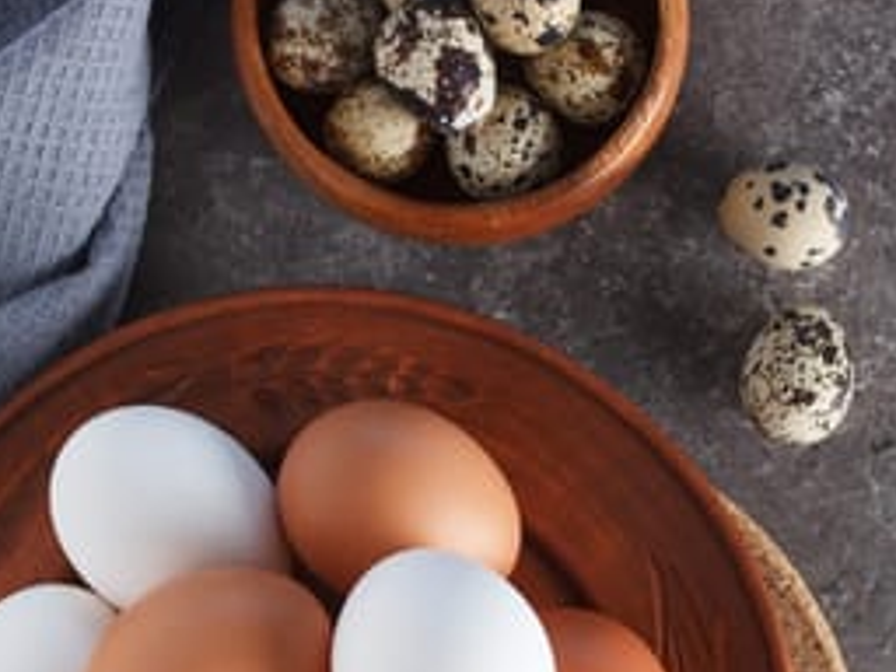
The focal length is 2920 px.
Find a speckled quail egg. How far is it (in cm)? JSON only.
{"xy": [799, 376], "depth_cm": 67.2}
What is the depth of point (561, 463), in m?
0.654
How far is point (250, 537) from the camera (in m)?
0.604
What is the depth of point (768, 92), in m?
0.708
